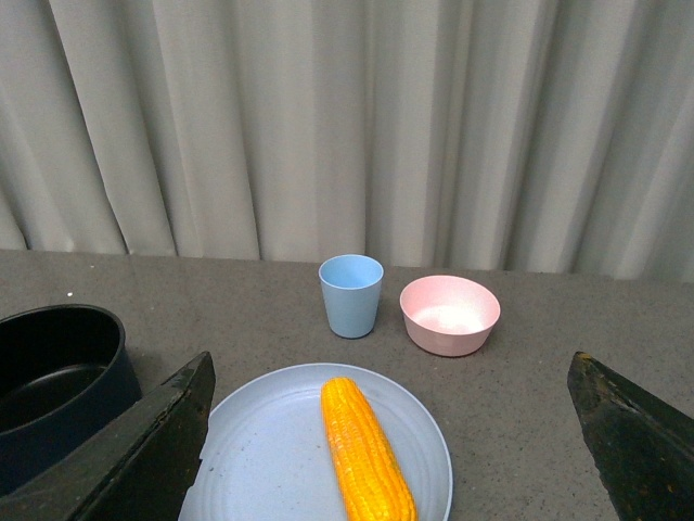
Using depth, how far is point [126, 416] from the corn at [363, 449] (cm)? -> 29.4 cm
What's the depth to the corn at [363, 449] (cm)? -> 34.0 cm
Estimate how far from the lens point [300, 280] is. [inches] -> 26.0 in
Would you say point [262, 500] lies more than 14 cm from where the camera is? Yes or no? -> Yes
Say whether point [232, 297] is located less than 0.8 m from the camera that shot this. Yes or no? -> Yes
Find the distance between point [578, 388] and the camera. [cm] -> 9.6 cm
